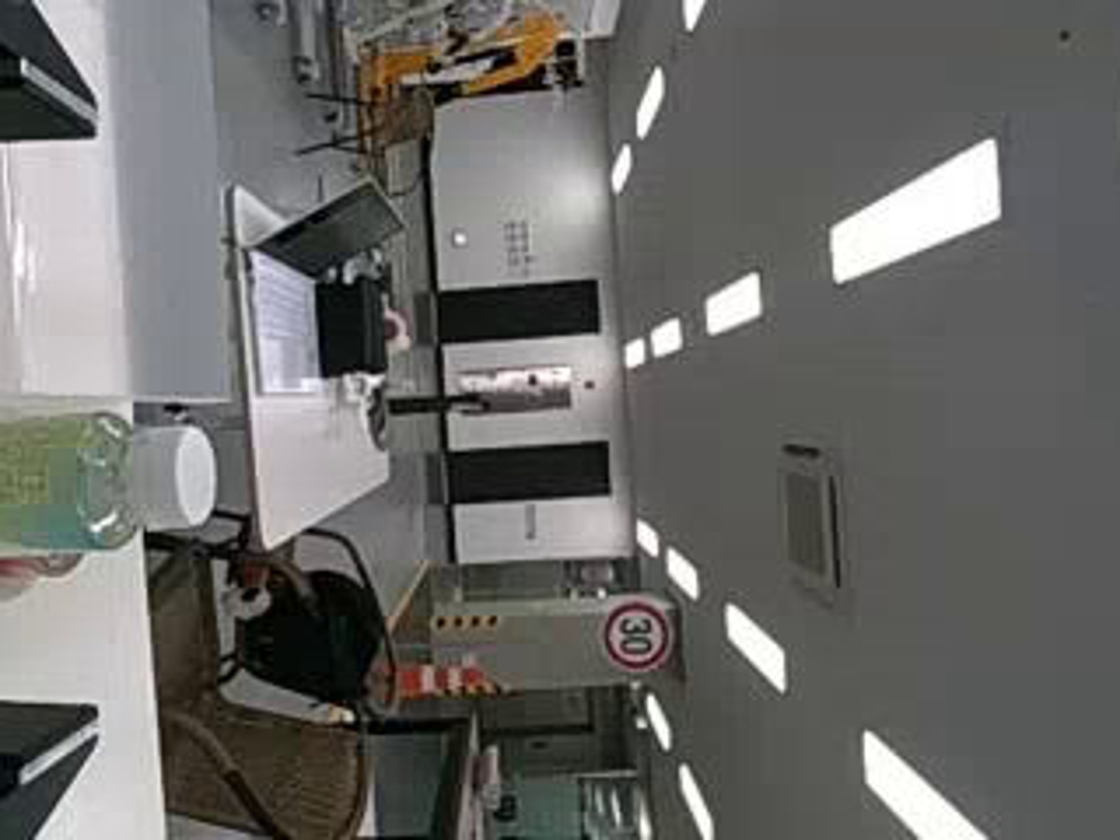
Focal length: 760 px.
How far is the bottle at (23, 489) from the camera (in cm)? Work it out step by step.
Real size: about 4.8 cm
Endpoints: (20, 421), (26, 551)
Size in pixels = sqrt((26 - 20)^2 + (551 - 421)^2) = 130 px
Depth = focal length * real size / size in pixels = 760 * 4.8 / 130 = 28.1 cm
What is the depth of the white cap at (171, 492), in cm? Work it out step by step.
Real size: about 3.8 cm
Endpoints: (171, 428), (171, 530)
Size in pixels = 530 - 428 = 102 px
Depth = focal length * real size / size in pixels = 760 * 3.8 / 102 = 28.3 cm
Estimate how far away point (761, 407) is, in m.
4.473
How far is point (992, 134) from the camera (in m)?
2.399
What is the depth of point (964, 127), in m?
2.544
